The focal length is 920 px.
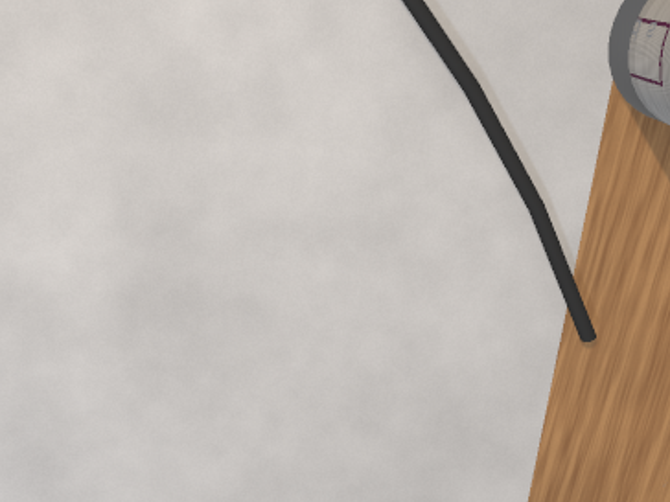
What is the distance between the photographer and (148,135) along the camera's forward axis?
1.033 feet

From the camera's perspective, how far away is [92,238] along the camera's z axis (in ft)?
1.063

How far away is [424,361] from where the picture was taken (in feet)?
1.186

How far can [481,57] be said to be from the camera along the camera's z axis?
32.6 cm
